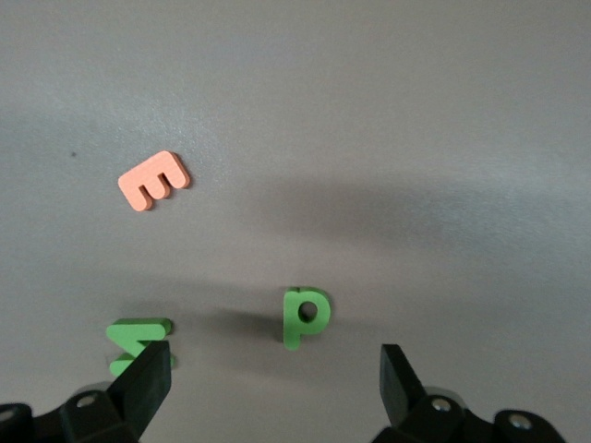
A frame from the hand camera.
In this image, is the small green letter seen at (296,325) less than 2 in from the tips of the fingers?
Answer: yes
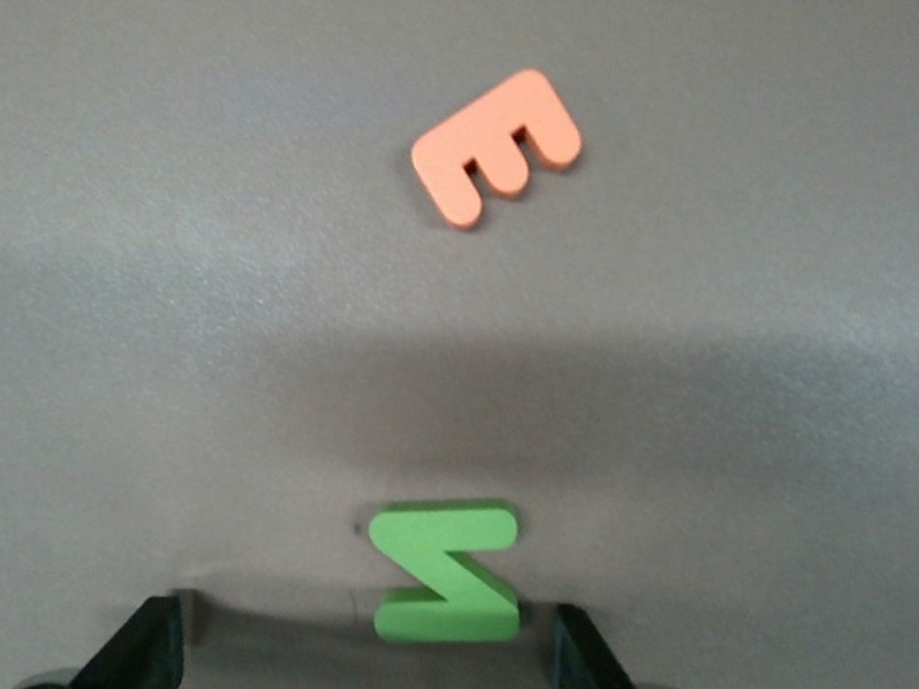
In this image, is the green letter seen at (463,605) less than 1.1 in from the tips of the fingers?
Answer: no
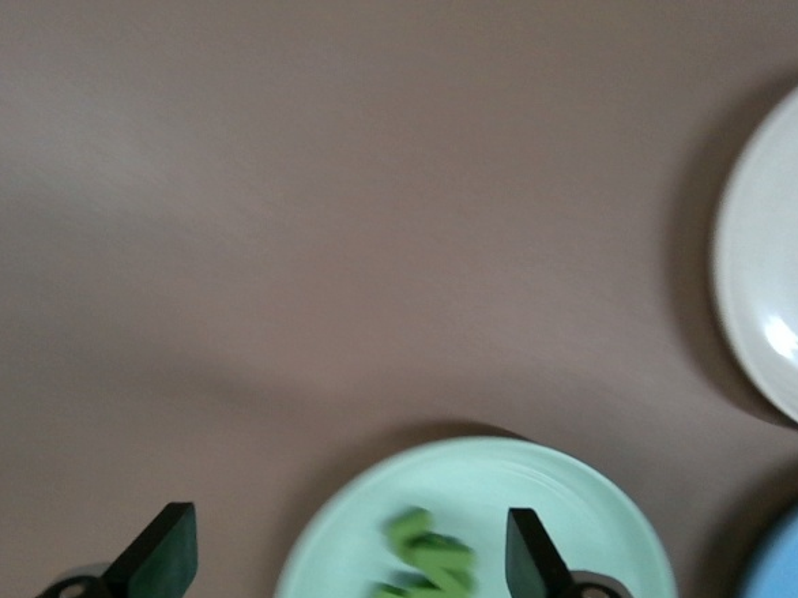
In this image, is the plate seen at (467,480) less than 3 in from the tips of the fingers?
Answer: no
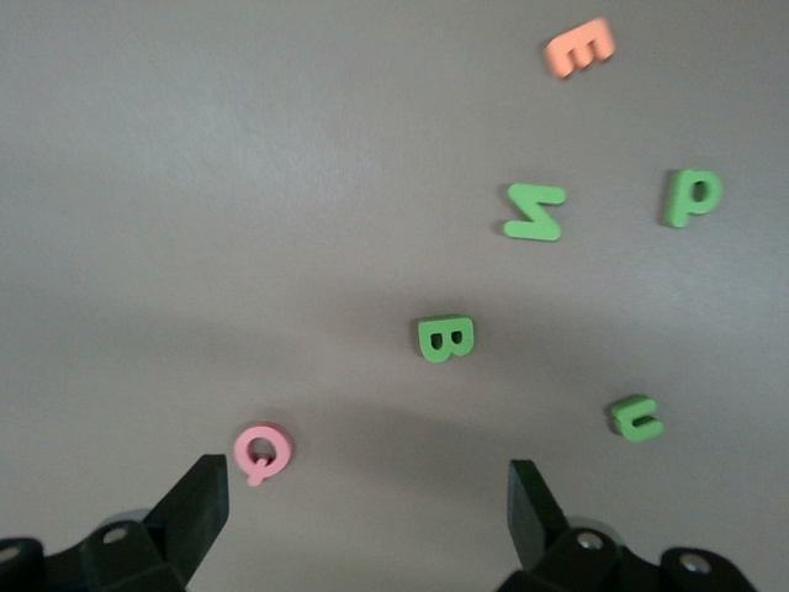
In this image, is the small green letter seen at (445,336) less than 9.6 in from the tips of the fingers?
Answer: yes
